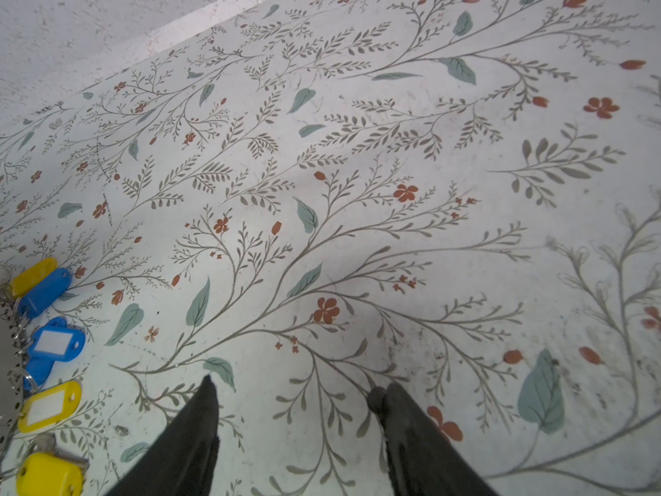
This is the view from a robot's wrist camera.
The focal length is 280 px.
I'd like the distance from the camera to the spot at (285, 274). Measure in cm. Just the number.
18.4
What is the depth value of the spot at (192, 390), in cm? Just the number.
16.4
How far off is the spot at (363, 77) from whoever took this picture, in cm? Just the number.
24.5
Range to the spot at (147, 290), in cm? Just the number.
19.9
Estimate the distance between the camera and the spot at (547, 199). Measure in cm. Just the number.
17.3
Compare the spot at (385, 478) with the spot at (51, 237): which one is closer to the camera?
spot at (385, 478)
